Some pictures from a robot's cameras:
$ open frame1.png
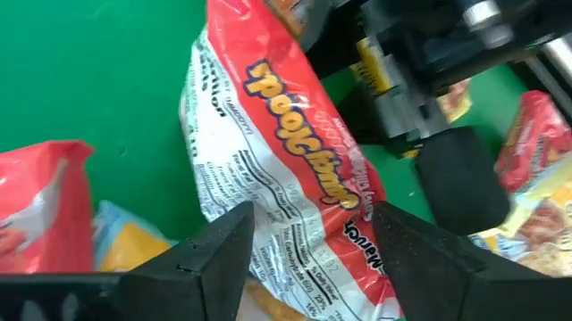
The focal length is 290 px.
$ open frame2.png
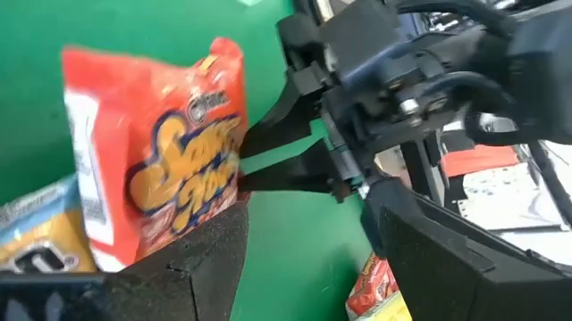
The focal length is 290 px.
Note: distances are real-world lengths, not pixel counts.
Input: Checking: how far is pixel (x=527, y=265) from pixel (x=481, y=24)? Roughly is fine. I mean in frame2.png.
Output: 138 millimeters
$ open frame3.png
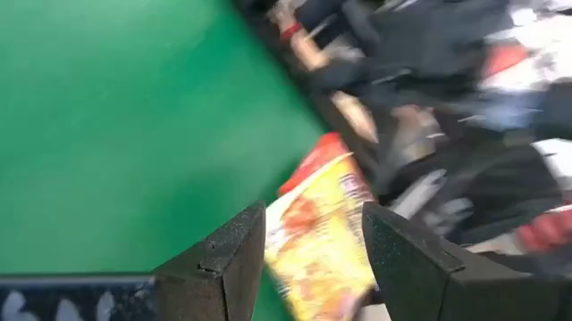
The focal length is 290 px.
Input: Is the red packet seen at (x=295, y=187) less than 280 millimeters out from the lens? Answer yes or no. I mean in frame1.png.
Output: yes
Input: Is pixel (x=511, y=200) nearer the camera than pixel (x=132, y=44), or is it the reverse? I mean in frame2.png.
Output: pixel (x=132, y=44)
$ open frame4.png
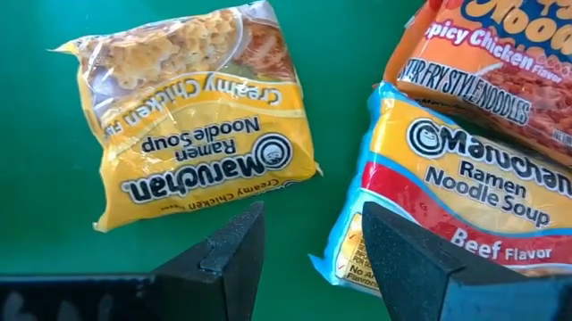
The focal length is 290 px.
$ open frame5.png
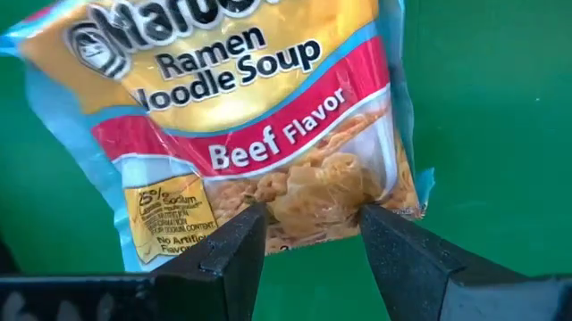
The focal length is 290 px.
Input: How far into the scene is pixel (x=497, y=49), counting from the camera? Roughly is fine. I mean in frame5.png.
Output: 108 millimeters
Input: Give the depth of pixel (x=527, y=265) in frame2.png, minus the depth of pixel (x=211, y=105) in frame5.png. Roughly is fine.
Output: -31 millimeters
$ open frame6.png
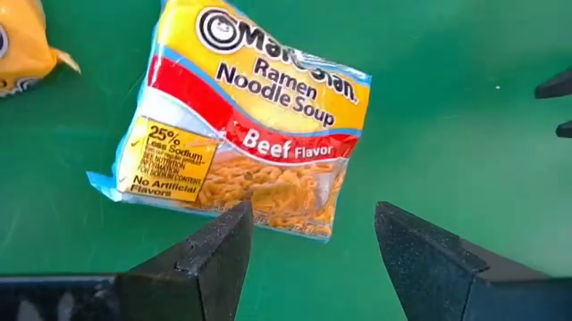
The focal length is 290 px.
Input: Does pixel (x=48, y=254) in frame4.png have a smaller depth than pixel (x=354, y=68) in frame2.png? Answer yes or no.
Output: no
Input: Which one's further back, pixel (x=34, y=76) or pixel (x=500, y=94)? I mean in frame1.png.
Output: pixel (x=500, y=94)
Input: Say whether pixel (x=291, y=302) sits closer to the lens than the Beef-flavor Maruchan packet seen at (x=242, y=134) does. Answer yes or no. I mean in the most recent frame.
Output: no
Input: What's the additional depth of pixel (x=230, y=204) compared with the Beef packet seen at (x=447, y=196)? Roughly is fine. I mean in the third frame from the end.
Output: 45 millimeters
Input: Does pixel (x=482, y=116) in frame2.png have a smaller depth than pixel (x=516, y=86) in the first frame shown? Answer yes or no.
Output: yes
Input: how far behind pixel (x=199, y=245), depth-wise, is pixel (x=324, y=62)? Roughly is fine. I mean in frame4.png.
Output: 127 millimeters
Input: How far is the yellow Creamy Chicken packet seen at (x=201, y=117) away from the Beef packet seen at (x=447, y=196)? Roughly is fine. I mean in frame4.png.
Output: 137 millimeters
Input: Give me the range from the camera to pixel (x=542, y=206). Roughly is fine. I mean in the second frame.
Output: 3314 millimeters
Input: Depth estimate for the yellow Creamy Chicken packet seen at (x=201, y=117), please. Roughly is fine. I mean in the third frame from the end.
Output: 163 millimeters
